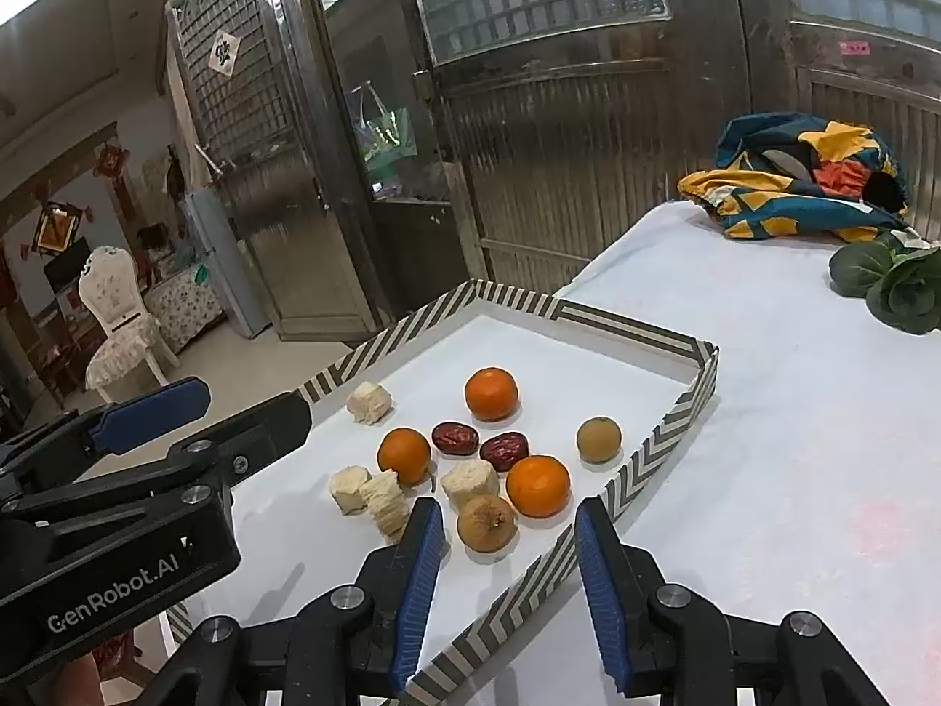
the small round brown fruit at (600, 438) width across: 25 mm
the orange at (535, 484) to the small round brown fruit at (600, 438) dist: 47 mm
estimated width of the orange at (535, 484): 32 mm
